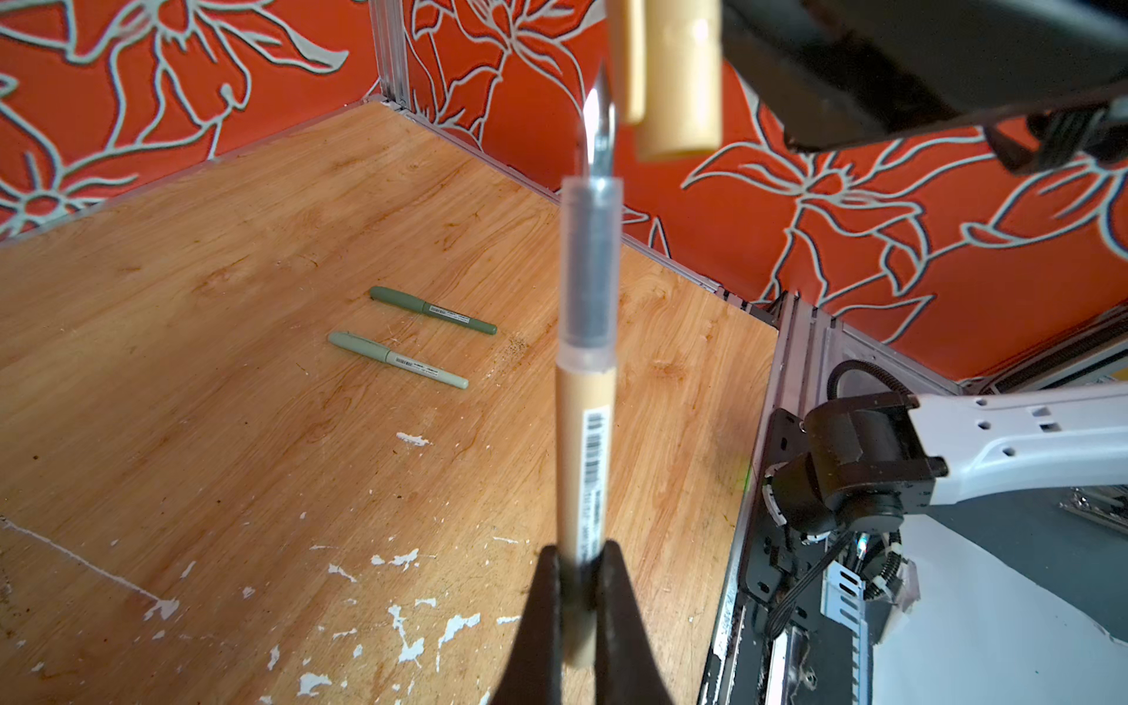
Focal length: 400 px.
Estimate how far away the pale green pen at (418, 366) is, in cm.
38.4
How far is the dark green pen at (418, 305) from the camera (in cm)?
42.1
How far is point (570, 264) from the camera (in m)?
0.066
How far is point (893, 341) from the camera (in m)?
0.577
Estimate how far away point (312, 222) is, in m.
0.466
